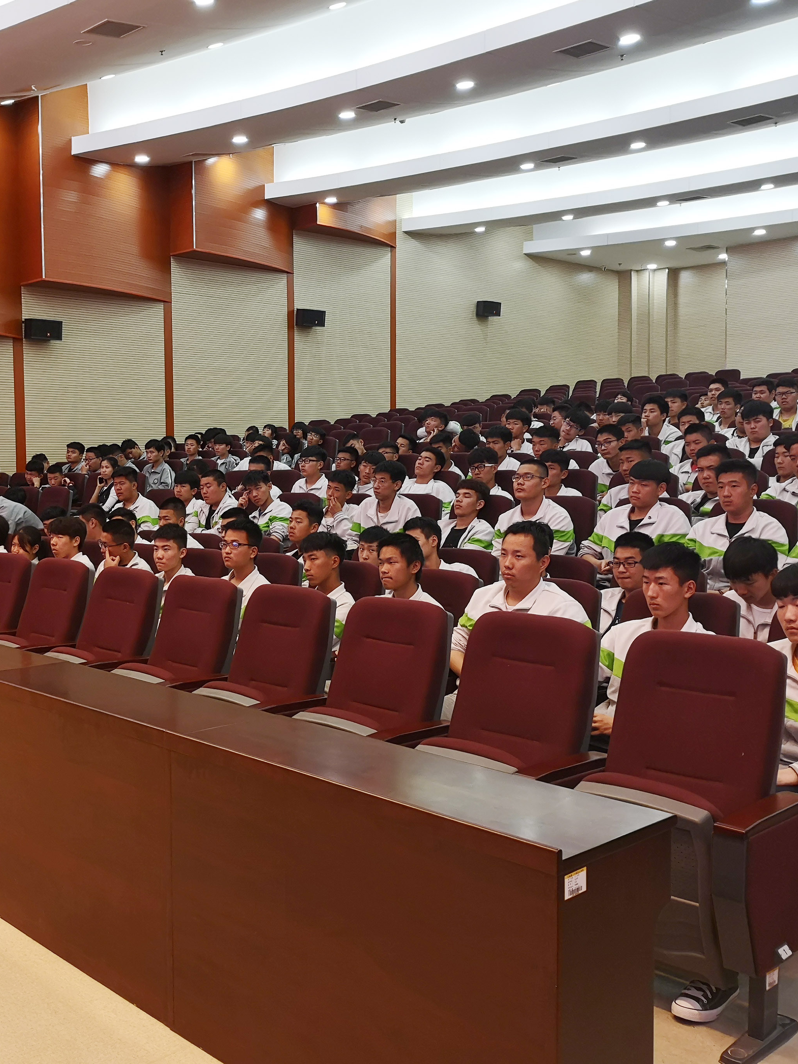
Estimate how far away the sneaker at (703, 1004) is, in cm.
305.9
